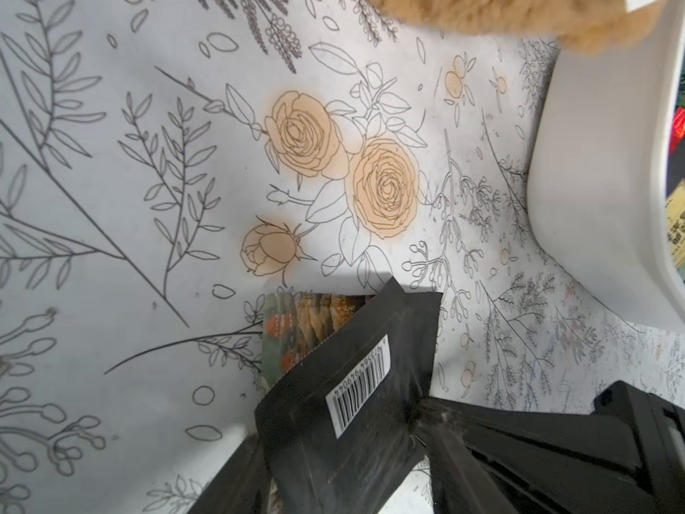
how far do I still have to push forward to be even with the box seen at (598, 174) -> Around 9 centimetres forward.
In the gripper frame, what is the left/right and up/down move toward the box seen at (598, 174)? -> Move 12 centimetres right and 5 centimetres up.
